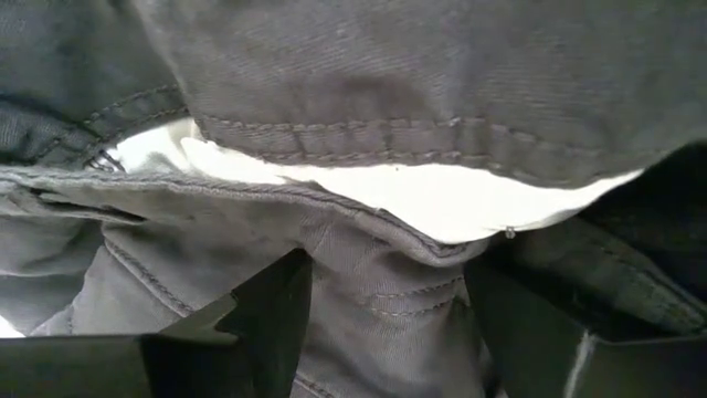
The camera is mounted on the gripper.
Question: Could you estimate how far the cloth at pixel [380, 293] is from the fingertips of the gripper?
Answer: about 1.5cm

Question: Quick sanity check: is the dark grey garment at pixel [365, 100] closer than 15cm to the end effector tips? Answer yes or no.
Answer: yes

